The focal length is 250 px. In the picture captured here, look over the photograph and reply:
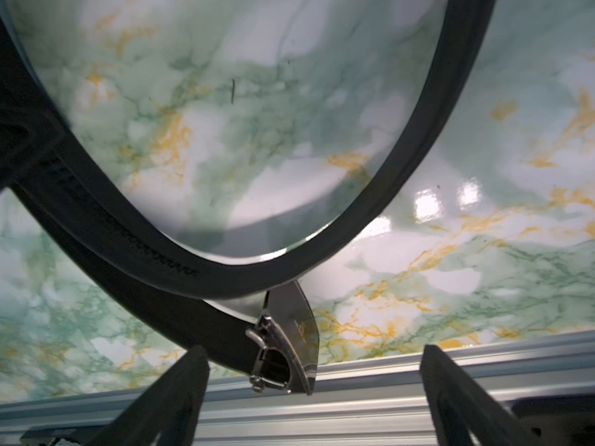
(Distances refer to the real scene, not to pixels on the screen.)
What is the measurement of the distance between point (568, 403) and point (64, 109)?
1.195 feet

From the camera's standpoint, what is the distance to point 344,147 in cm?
12.9

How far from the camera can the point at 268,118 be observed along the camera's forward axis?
0.433ft

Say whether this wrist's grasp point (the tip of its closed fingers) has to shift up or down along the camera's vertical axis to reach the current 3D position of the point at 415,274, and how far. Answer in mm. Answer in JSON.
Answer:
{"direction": "up", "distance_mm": 20}

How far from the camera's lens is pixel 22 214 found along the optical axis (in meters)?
0.200

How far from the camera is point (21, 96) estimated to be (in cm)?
14.5

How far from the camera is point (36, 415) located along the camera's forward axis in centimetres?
33.9

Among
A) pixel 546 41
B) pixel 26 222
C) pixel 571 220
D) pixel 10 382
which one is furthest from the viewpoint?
pixel 10 382

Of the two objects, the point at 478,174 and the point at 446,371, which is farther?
the point at 478,174

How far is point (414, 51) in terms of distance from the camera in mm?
107

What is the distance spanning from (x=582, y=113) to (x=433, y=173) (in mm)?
63

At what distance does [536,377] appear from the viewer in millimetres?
160

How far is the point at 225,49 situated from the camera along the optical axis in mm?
124

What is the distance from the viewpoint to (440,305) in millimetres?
154

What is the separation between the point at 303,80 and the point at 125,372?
0.972 feet

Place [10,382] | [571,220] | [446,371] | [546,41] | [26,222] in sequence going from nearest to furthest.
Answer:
[446,371]
[546,41]
[571,220]
[26,222]
[10,382]

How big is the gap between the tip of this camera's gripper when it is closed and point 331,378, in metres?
0.123

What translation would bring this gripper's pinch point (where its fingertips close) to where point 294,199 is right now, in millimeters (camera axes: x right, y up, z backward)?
(-5, 62, -51)

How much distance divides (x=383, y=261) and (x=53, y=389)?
394mm

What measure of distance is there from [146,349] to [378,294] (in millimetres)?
212

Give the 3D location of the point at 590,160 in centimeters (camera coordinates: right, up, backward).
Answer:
(13.5, 2.7, -10.8)

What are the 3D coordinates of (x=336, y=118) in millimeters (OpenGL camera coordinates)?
(20, 50, -125)

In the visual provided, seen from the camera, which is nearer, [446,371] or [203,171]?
[446,371]

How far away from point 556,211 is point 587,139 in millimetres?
33

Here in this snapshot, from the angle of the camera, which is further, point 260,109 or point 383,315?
point 383,315

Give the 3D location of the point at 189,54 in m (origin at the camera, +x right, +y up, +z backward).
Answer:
(-0.055, 0.081, -0.128)

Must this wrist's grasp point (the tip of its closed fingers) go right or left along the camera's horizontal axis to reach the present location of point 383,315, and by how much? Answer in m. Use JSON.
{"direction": "right", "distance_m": 0.054}
